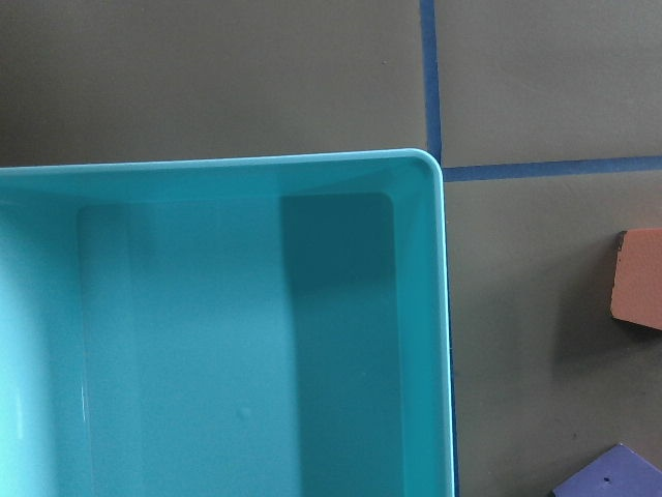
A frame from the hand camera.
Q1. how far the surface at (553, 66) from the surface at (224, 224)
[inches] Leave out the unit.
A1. 9.8

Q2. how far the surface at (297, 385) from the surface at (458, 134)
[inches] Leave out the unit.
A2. 8.1

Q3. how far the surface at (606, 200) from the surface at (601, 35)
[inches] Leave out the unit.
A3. 4.4

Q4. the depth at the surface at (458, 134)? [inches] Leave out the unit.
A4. 13.0

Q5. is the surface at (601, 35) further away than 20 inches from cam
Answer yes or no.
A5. No

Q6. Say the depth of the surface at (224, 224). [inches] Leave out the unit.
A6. 12.9

